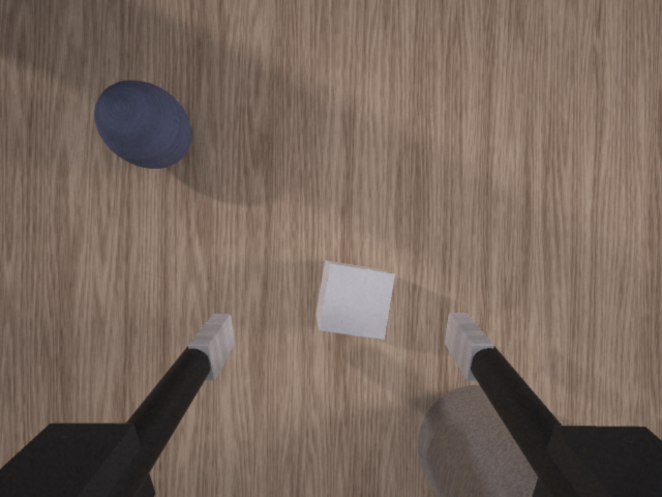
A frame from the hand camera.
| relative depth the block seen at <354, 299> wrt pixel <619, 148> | -5.4 centimeters |
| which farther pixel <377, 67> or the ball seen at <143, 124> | pixel <377, 67> |
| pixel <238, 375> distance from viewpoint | 17.2 centimeters |
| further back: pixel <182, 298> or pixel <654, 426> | pixel <654, 426> |
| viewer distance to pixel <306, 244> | 17.6 centimeters |
